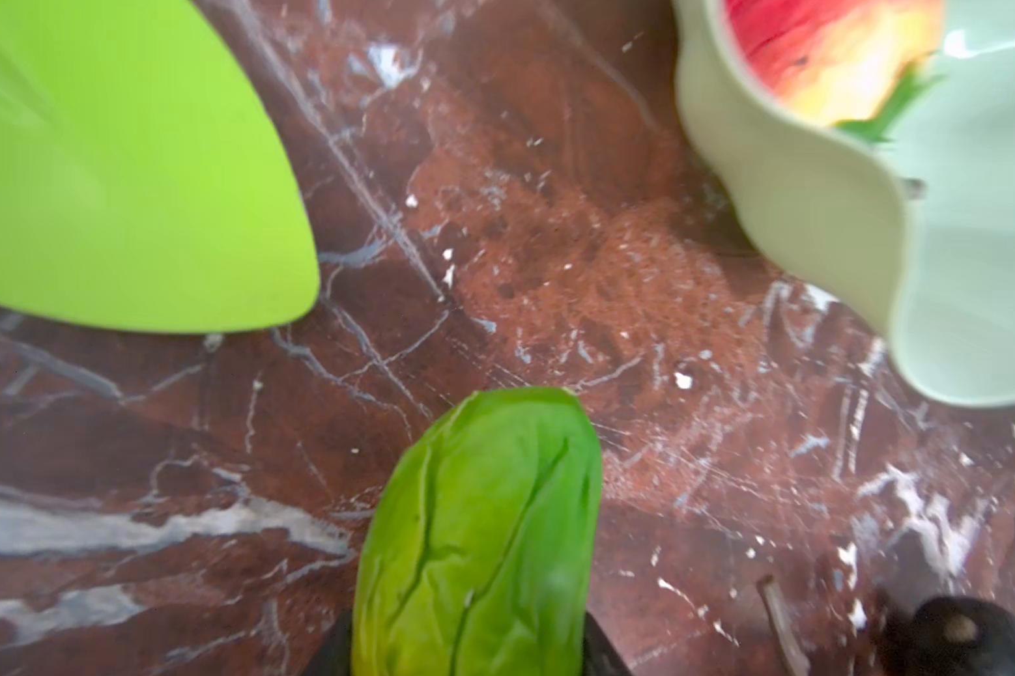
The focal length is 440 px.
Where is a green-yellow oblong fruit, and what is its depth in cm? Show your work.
Pixel: (477, 550)
Edge pixels: (358, 580), (587, 589)
Span in pixels = √((587 − 358)² + (589 − 580)²) = 229 px
Real span ≈ 3.8 cm
Distance = focal length × real span / span in pixels = 440 × 3.8 / 229 = 7.3 cm
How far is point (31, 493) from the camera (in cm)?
9.0
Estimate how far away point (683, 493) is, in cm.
14.7
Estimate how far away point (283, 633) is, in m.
0.106
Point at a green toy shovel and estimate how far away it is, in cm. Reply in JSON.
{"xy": [69, 173], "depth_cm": 8.8}
